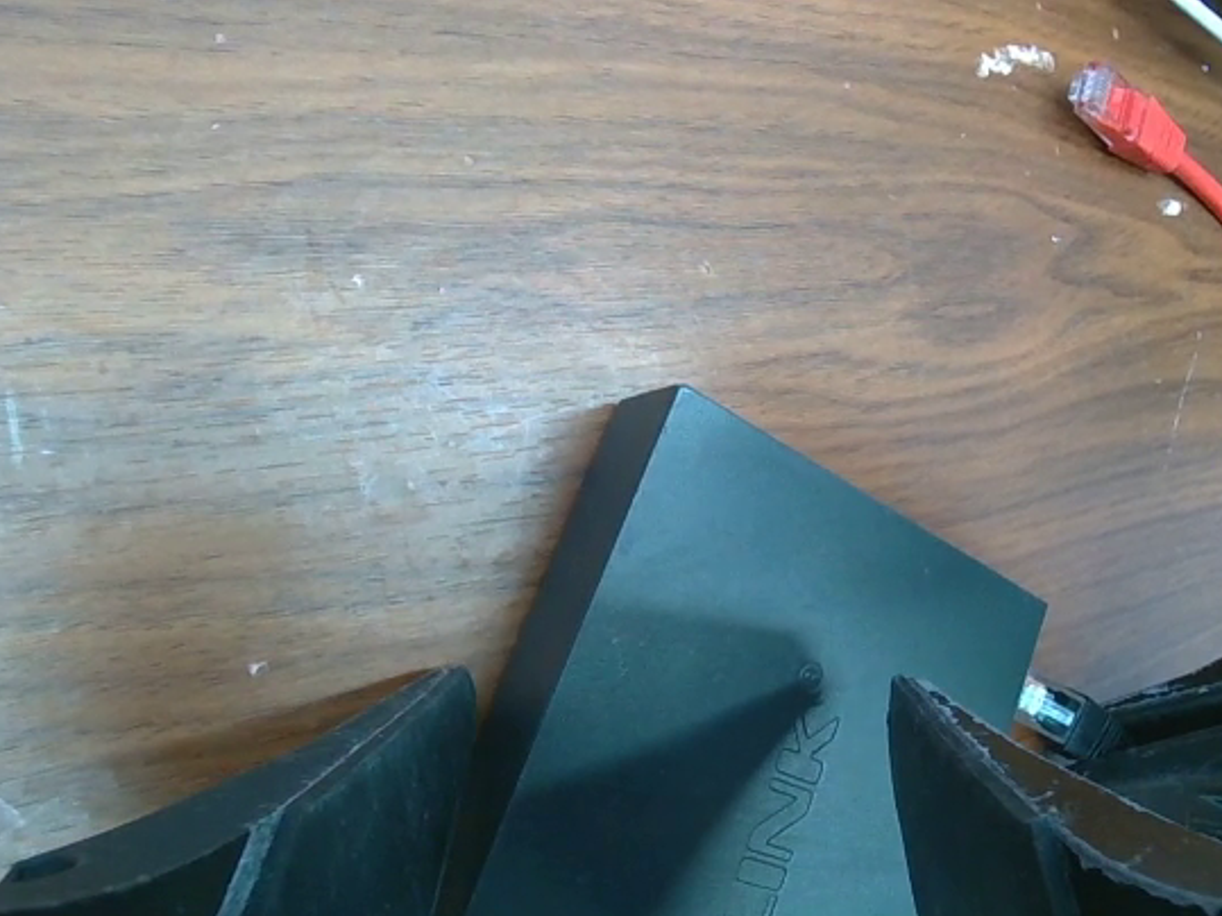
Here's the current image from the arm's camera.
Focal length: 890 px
1. What width must the gripper clear to close on the red plug located at x=1132, y=123, in centimetres?
~1.5 centimetres.
2. I'd like the distance from the camera to the red plug located at x=1132, y=123. In centimetres, please.
~22.3 centimetres.
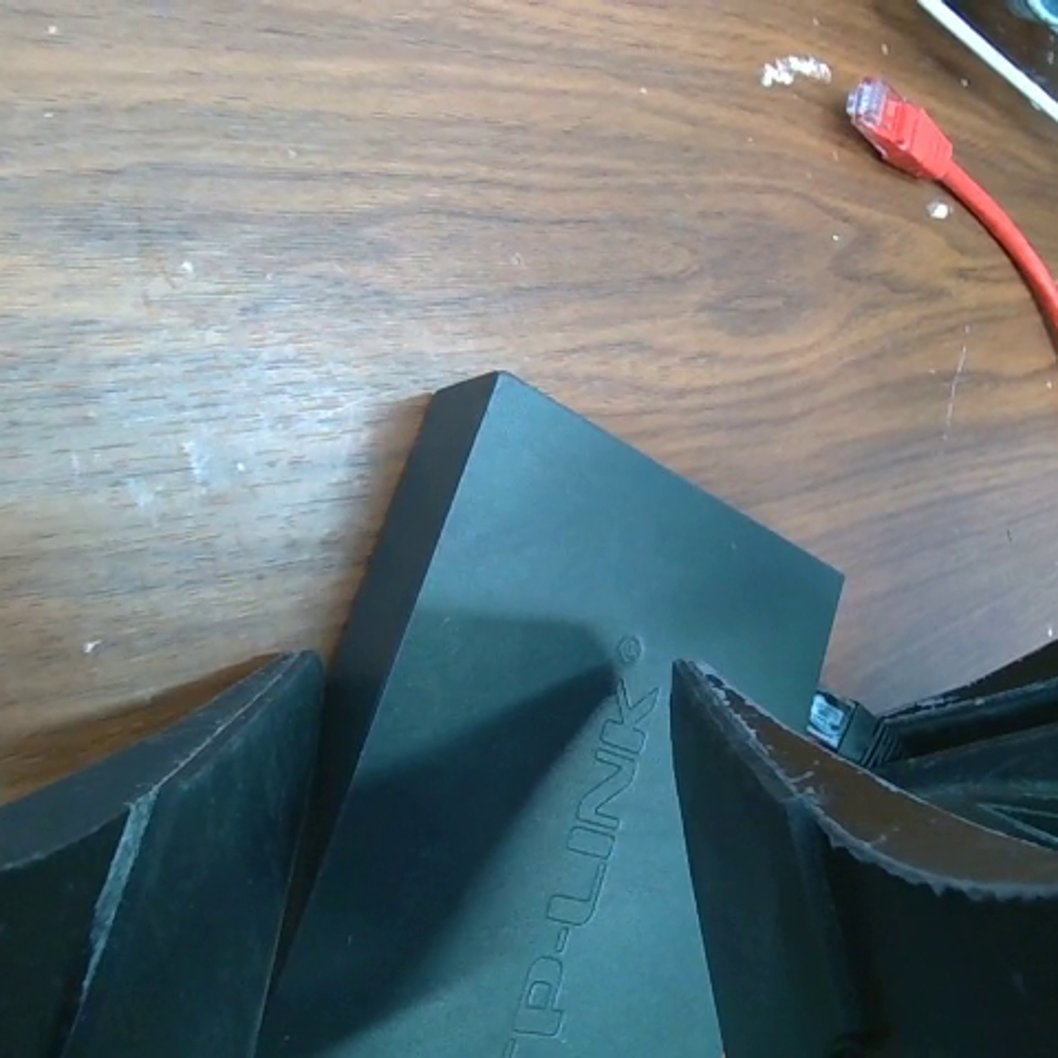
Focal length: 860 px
3. I'd like the distance from the camera to the red plug located at x=904, y=133. In centimetres, please.
~23.4 centimetres.
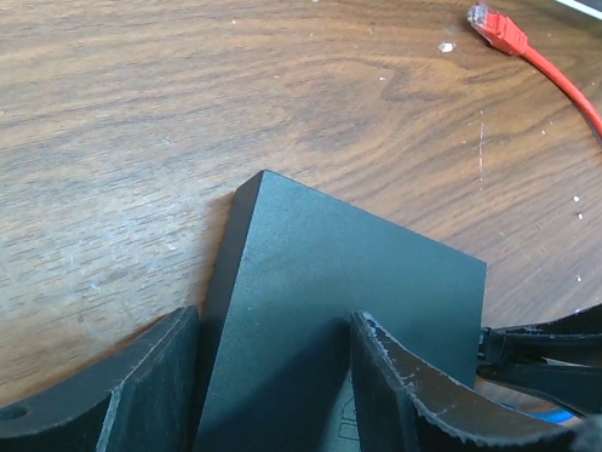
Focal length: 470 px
4. I'd like the distance from the camera to the red plug located at x=496, y=27. In centimetres, please.
~24.7 centimetres.
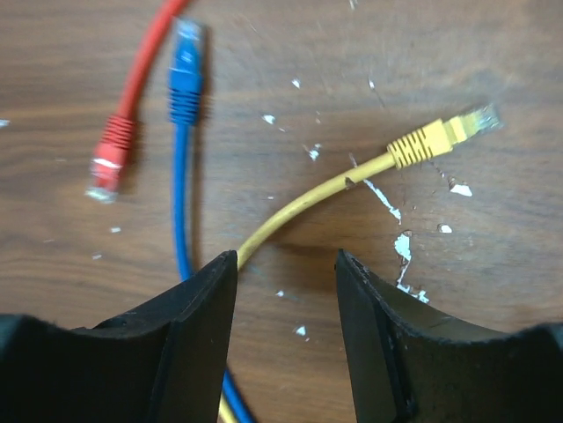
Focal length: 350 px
5. I'd like the distance from the camera to the yellow plug. In centimetres, please.
~14.2 centimetres.
